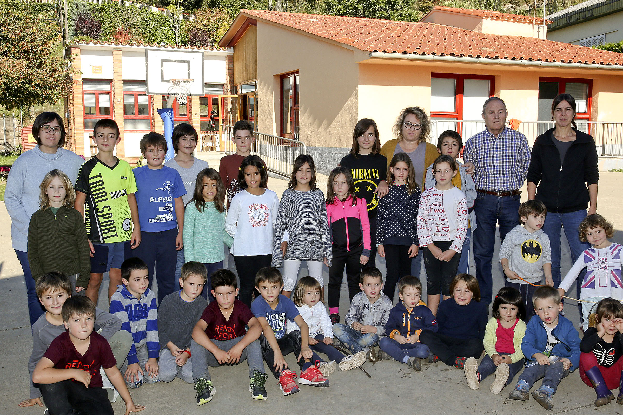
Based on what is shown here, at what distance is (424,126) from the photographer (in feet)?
15.9

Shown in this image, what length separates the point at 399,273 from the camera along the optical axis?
4782 mm

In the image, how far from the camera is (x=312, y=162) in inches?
176

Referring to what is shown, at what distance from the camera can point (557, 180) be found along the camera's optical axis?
15.5 feet

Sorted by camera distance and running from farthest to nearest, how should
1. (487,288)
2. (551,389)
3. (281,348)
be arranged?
(487,288), (281,348), (551,389)

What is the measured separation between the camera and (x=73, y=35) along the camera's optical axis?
1103 inches

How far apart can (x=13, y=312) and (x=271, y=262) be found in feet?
8.16

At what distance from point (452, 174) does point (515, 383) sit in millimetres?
1645

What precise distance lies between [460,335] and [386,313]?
22.8 inches

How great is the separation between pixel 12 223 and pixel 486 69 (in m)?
14.5

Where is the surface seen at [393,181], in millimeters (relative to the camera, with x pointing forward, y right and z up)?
(4775, 692, 216)

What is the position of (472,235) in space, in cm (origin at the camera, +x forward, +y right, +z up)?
(501, 143, -25)

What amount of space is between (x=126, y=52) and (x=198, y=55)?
259 inches

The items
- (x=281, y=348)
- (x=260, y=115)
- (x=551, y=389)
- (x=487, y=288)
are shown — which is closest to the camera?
(x=551, y=389)

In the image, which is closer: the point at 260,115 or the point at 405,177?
the point at 405,177

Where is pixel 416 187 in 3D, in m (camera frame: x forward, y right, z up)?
(4.72, 0.88, 0.16)

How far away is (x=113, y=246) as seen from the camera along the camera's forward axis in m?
4.40

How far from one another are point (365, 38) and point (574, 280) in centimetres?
1245

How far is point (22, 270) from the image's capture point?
625cm

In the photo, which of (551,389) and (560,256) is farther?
(560,256)

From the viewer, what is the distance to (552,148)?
478 centimetres

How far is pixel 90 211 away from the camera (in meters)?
4.28

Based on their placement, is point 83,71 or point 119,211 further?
point 83,71
